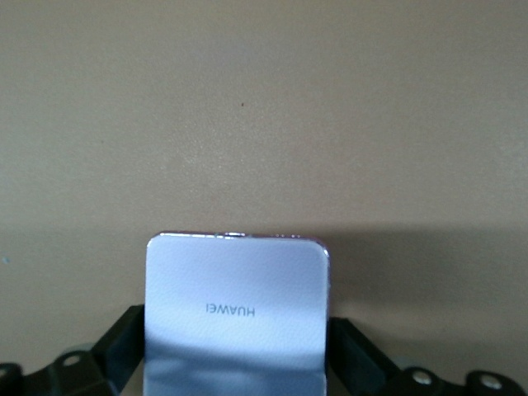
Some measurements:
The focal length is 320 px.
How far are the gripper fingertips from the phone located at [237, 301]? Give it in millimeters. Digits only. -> 43
